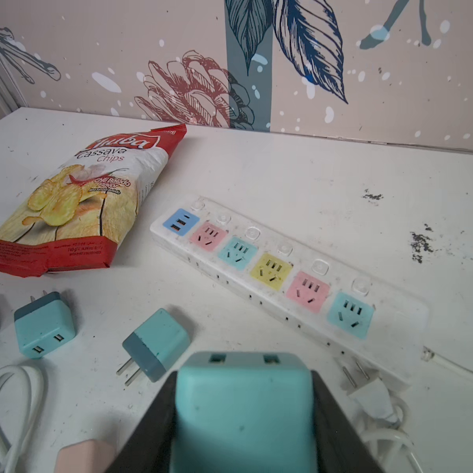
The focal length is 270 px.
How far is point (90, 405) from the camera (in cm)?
23.0
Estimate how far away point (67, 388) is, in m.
0.24
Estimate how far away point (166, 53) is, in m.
0.51
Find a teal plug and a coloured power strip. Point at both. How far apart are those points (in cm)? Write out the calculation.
Teal plug: at (44, 326), depth ≈ 24.9 cm
Coloured power strip: at (367, 321), depth ≈ 23.9 cm
Gap across the image ≈ 29.9 cm
Depth gap = 24.9 - 23.9 = 1.0 cm
Straight-line distance = sqrt(gap across the image^2 + depth gap^2) = sqrt(29.9^2 + 1.0^2) = 29.9 cm
